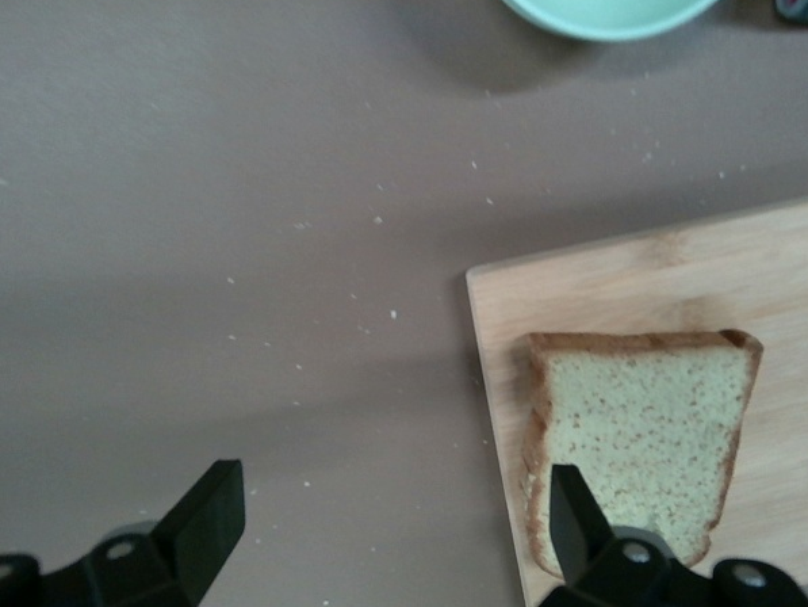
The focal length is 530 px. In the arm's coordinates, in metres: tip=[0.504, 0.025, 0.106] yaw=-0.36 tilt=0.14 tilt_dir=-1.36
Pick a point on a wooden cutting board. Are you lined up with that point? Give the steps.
Wooden cutting board: at (777, 273)
Where the gripper would land: (396, 350)
Error right in the picture ~ 0.194 m
Error up in the picture ~ 0.039 m
Picture right, in the arm's axes = (cos(yaw), sin(yaw)) = (cos(-0.36), sin(-0.36)) = (0.936, -0.352)
Picture up, in the arm's axes = (-sin(yaw), cos(yaw)) = (0.352, 0.936)
Move = error right * picture right + error up * picture up = 0.194 * (0.936, -0.352) + 0.039 * (0.352, 0.936) = (0.195, -0.032) m
Target = tip + move = (0.504, 0.025) + (0.195, -0.032) = (0.699, -0.007) m
Distance to move = sqrt(0.195**2 + (-0.032)**2) = 0.198 m
Lined up (within 0.02 m)? 0.198 >= 0.02, so no
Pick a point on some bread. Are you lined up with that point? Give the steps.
Bread: at (642, 411)
Where the gripper would land: (396, 350)
Error right in the picture ~ 0.120 m
Error up in the picture ~ -0.026 m
Picture right, in the arm's axes = (cos(yaw), sin(yaw)) = (cos(-0.36), sin(-0.36)) = (0.936, -0.352)
Picture up, in the arm's axes = (-sin(yaw), cos(yaw)) = (0.352, 0.936)
Move = error right * picture right + error up * picture up = 0.120 * (0.936, -0.352) + (-0.026) * (0.352, 0.936) = (0.103, -0.067) m
Target = tip + move = (0.504, 0.025) + (0.103, -0.067) = (0.607, -0.042) m
Distance to move = sqrt(0.103**2 + (-0.067)**2) = 0.123 m
Lined up (within 0.02 m)? 0.123 >= 0.02, so no
